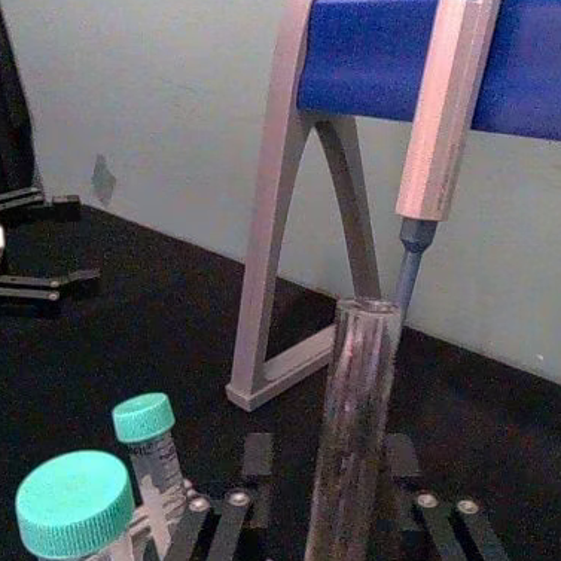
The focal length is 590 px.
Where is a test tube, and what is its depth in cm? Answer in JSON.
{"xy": [366, 322], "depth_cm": 15.5}
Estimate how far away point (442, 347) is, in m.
0.485
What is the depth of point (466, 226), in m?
0.457
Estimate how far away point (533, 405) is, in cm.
41.2
